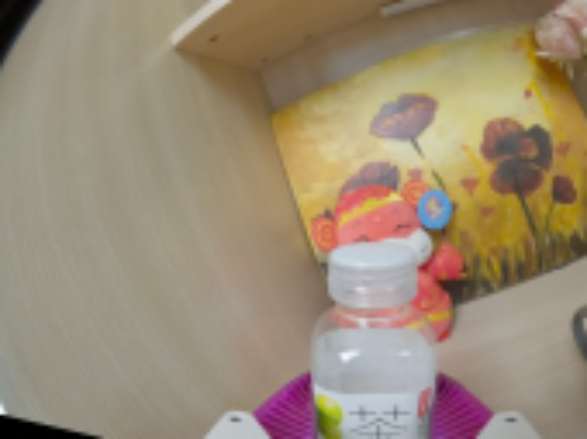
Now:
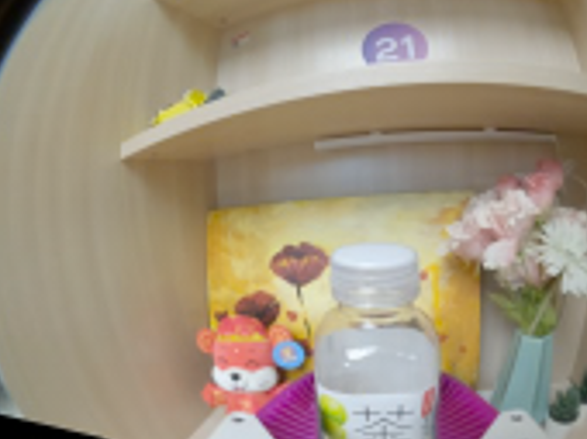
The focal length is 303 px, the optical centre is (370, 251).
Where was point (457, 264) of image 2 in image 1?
[550, 76]
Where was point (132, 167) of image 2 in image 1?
[188, 58]
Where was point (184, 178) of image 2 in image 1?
[239, 80]
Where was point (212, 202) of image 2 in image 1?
[270, 108]
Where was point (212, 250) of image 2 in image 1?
[289, 150]
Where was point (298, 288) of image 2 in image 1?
[413, 141]
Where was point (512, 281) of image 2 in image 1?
out of view
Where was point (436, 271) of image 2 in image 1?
[536, 87]
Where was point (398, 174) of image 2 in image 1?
[462, 25]
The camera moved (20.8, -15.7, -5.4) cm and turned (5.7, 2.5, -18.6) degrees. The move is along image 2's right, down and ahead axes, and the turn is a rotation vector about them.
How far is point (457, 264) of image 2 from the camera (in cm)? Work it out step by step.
Match in image 1: (550, 76)
Lens distortion: too large to triangulate
Depth by eye ≈ 44.9 cm
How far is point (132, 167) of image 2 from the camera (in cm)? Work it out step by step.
Match in image 1: (188, 58)
Lens distortion: too large to triangulate
Depth by eye ≈ 34.5 cm
